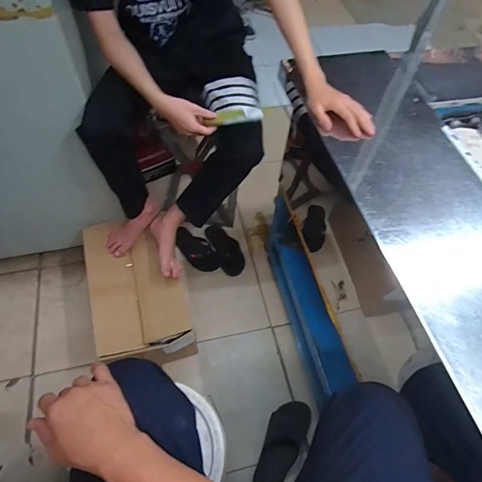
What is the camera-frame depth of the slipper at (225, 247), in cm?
146.8
